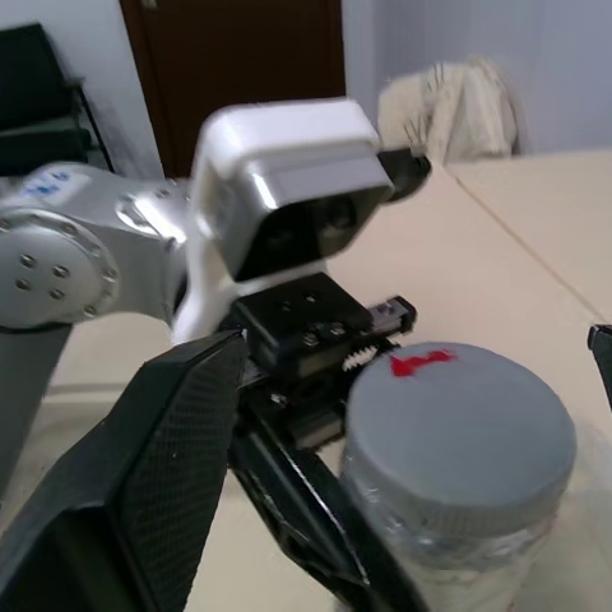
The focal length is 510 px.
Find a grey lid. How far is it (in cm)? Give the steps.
Position in the image: (462, 440)
Endpoints: (347, 439), (574, 439)
Span in pixels = 574 - 347 = 227 px
True span ~ 4.3 cm
Depth = focal length * true span / span in pixels = 510 * 4.3 / 227 = 9.7 cm
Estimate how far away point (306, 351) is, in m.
0.143
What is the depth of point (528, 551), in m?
0.095
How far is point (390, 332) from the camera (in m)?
0.170
